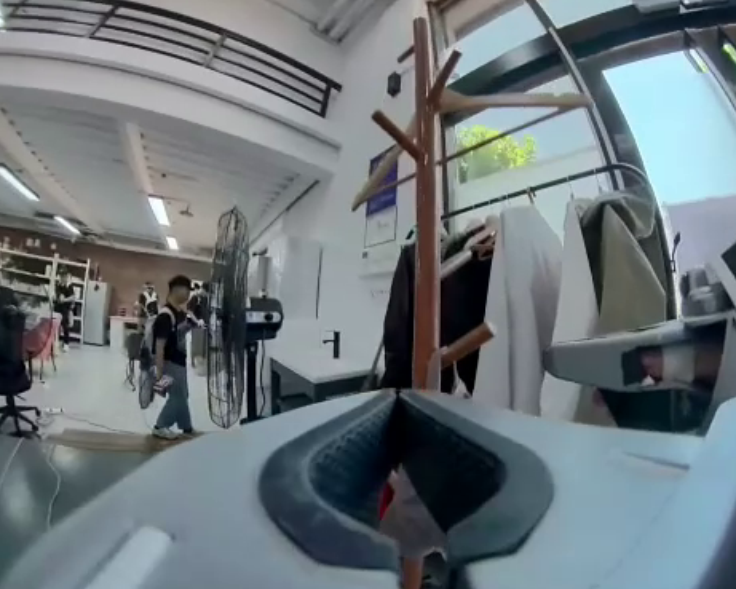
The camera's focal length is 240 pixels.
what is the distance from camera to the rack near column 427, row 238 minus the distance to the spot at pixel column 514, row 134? That's about -30.6 inches.
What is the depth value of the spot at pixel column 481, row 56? Somewhere near 45.3 inches.
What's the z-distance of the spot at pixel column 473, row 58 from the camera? I'd estimate 48.8 inches.
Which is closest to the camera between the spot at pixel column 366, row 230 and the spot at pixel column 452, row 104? That would be the spot at pixel column 452, row 104.
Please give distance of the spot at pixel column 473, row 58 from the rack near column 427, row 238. About 82.7 inches.
